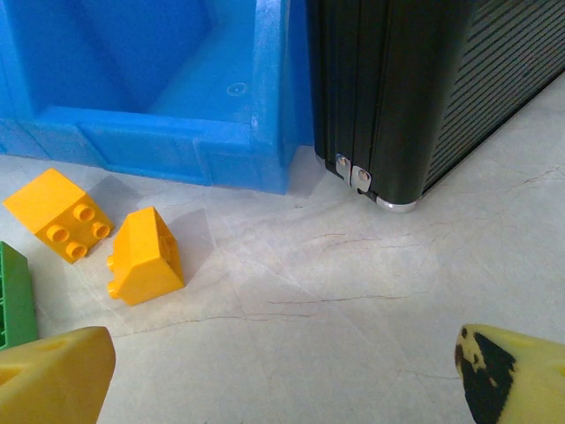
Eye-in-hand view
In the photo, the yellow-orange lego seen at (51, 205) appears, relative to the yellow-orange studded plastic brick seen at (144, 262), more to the left.
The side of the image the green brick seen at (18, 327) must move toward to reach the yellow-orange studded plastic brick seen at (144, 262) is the right.
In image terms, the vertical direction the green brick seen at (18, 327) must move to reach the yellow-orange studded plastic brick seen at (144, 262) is up.
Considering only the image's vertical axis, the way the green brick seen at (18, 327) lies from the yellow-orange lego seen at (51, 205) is down.
